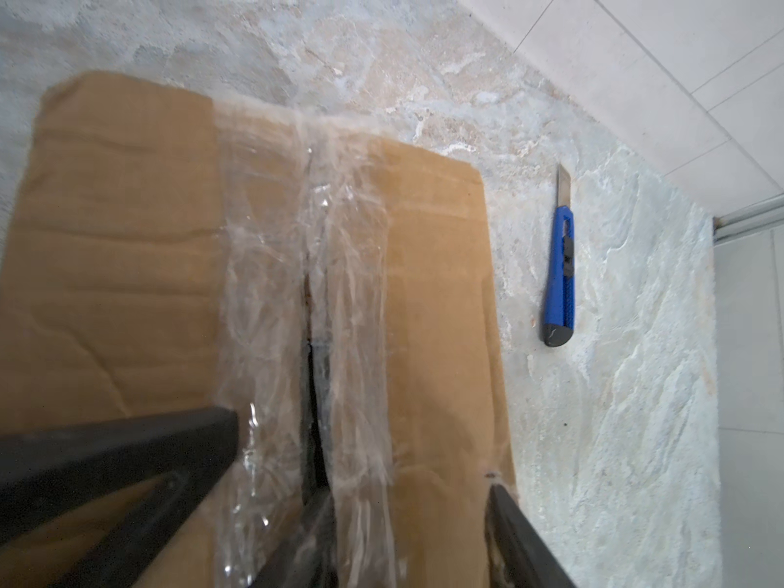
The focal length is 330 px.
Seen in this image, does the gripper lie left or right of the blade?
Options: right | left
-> left
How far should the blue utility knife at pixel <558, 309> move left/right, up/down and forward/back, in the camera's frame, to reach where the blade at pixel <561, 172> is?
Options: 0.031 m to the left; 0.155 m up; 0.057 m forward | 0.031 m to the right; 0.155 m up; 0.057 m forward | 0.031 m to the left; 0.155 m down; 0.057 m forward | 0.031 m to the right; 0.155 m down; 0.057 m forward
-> 0.031 m to the right; 0.155 m up; 0.057 m forward
